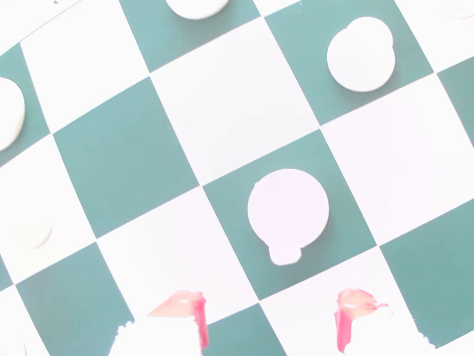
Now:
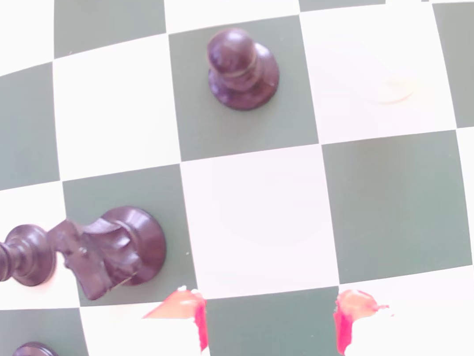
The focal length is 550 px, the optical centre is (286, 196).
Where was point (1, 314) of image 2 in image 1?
out of view
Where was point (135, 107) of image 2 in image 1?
out of view
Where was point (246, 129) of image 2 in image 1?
out of view
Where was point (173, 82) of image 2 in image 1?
out of view
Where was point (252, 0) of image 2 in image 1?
out of view
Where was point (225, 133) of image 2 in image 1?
out of view
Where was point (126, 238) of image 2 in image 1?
out of view
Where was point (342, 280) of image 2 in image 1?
out of view
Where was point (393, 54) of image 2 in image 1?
out of view
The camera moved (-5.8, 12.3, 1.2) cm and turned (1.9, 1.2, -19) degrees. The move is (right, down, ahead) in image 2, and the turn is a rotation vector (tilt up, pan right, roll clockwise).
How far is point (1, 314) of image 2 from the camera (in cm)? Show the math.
Match in image 1: out of view, so can't triangulate
Estimated depth ≈ 14.7 cm
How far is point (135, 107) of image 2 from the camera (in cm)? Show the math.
Match in image 1: out of view, so can't triangulate
Estimated depth ≈ 14.5 cm
